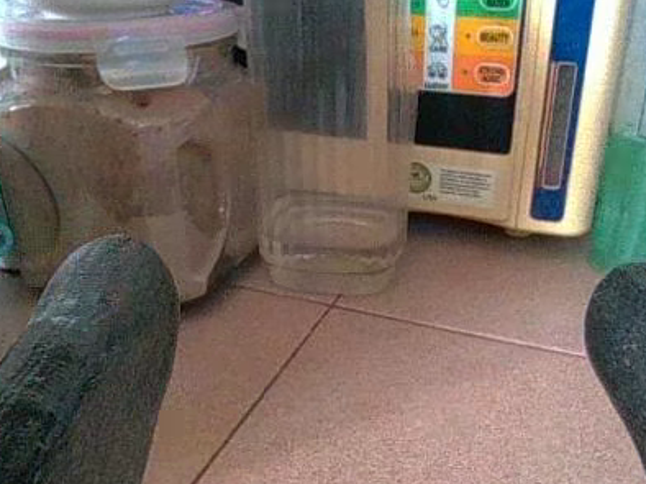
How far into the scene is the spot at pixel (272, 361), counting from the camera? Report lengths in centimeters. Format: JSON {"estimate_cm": 32}
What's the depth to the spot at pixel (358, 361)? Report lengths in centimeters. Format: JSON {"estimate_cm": 31}
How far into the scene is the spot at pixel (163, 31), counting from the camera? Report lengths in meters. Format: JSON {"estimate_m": 0.30}
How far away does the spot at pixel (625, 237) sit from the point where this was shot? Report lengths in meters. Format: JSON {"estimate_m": 0.36}
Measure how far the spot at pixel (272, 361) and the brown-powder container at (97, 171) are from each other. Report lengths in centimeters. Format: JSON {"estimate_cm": 12}
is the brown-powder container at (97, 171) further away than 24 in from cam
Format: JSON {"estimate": false}
